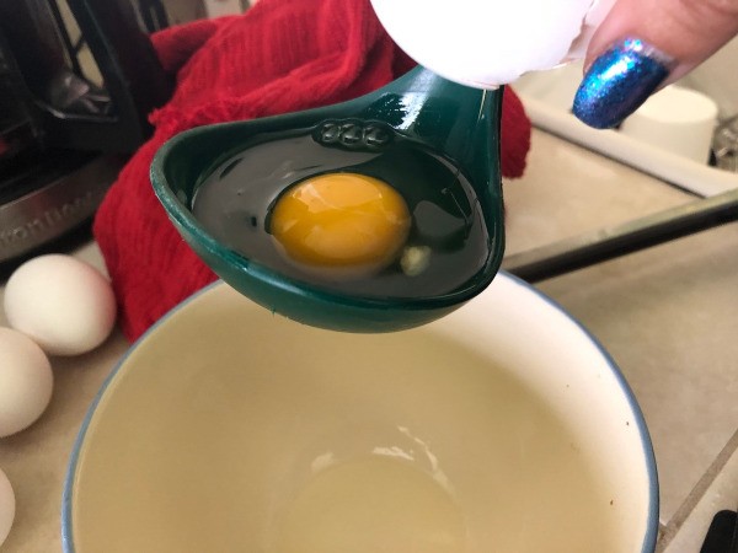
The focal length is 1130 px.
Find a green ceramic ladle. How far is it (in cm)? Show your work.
Position in the image: (380, 108)
Edges: (181, 231), (498, 160)
Size in the image = √((498 - 181)² + (231 - 160)²) = 325 px
Physical size ≈ 8.9 cm
Depth = focal length × physical size / size in the image = 1130 × 8.9 / 325 = 30.9 cm
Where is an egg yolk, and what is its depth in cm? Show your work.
Position in the image: (341, 221)
Edges: (271, 220), (410, 223)
Size in the image = √((410 - 271)² + (223 - 220)²) = 139 px
Physical size ≈ 3.8 cm
Depth = focal length × physical size / size in the image = 1130 × 3.8 / 139 = 30.9 cm
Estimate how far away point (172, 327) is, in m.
0.333
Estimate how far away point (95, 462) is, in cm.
30.3
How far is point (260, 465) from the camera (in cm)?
37.7
